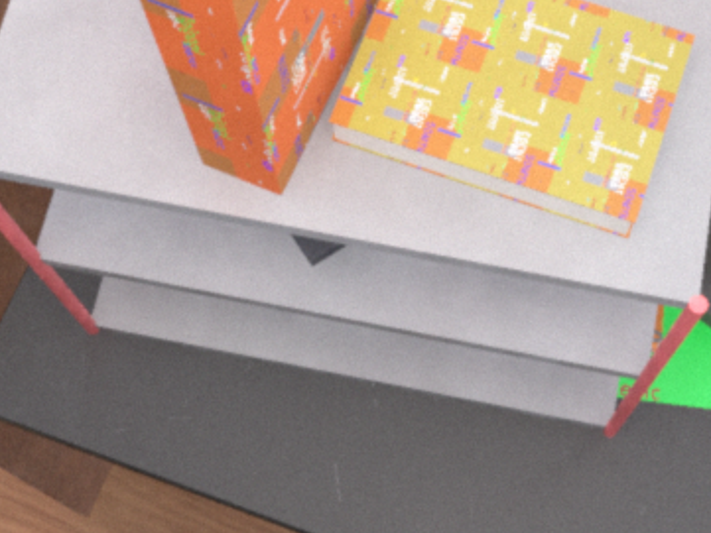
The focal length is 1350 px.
farther object (the book near (513, 89) | the spot at pixel (142, 325))	The spot at pixel (142, 325).
the spot at pixel (249, 319) to the book near (513, 89) straight line	17.6 inches.
the spot at pixel (280, 252) depth estimate	39.4 inches.
depth reading for the spot at pixel (249, 319)	46.4 inches.
